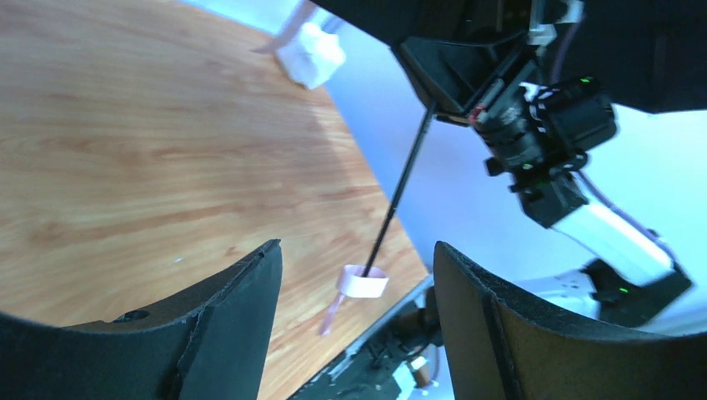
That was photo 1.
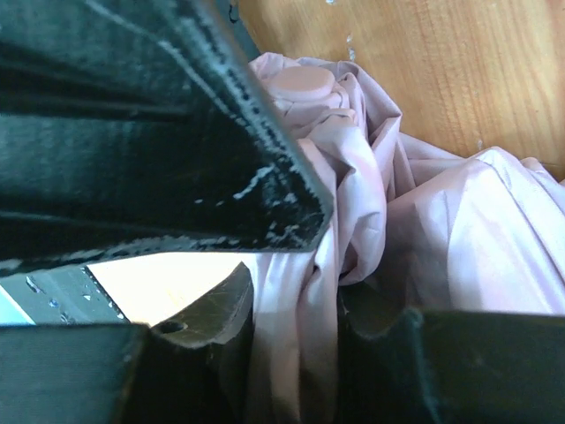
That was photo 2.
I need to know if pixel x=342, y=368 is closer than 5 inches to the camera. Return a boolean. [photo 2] true
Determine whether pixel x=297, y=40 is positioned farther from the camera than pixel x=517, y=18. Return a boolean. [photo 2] true
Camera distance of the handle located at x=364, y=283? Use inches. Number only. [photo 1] 14.1
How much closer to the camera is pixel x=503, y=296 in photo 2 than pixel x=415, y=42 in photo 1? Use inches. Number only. 8.7
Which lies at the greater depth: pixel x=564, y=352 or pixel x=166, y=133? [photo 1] pixel x=166, y=133
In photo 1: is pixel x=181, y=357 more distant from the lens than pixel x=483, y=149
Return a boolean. false
